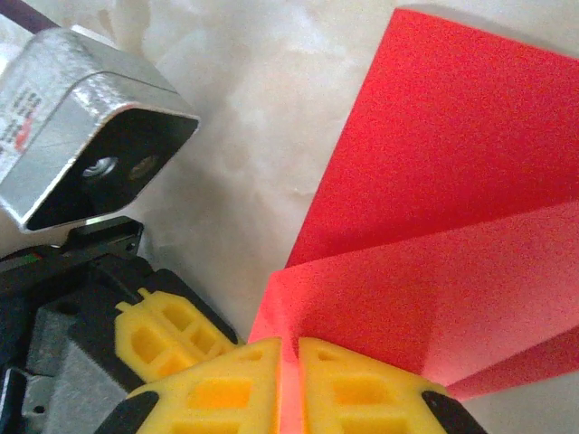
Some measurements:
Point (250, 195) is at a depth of 117 millimeters.
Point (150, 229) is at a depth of 159 millimeters.
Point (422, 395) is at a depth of 62 millimeters.
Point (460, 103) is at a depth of 75 millimeters.
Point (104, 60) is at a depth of 80 millimeters.
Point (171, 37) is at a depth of 127 millimeters.
